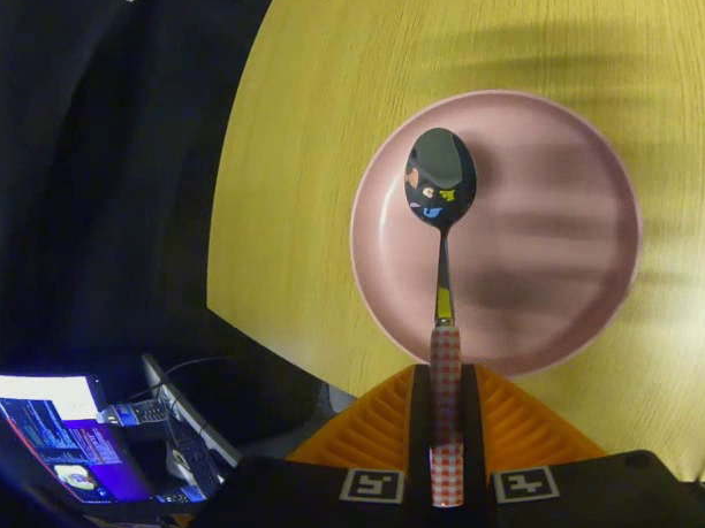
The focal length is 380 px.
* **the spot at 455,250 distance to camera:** 26.8 cm
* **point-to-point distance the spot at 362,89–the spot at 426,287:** 22.9 cm
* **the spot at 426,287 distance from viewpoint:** 28.3 cm
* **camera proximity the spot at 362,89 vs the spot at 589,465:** The spot at 589,465
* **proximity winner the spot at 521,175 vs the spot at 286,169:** The spot at 521,175
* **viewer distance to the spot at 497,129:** 23.2 cm
